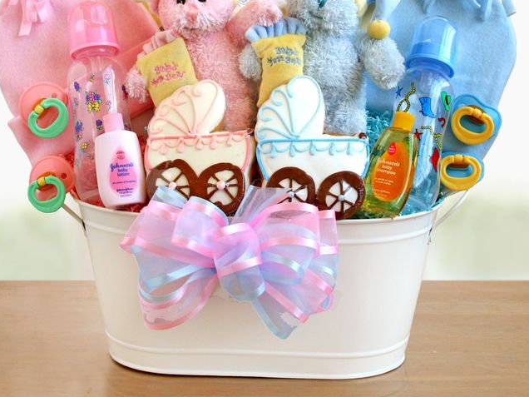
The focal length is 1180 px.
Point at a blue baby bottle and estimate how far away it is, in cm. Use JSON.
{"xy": [428, 104], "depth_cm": 110.8}
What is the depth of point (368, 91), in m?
1.147
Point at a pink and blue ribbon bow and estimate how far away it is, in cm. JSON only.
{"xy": [234, 258], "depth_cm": 99.3}
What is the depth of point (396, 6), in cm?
114.0
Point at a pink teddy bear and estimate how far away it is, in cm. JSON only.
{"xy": [206, 20], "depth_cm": 111.4}
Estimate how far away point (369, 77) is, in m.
1.132
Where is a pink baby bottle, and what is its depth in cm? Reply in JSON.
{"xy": [92, 86], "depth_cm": 113.2}
